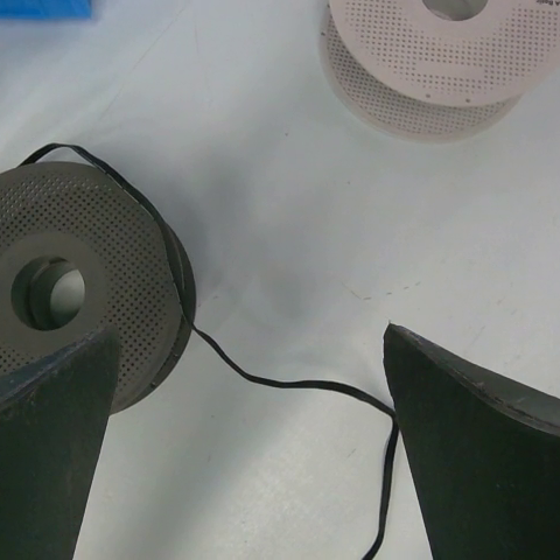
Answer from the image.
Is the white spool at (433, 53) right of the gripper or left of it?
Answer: right
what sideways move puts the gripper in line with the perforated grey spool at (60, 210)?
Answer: left: 142 mm
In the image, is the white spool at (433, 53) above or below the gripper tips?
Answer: above
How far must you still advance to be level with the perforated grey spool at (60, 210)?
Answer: approx. 173 mm
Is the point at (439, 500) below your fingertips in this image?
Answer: yes
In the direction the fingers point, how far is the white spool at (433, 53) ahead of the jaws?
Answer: approx. 279 mm
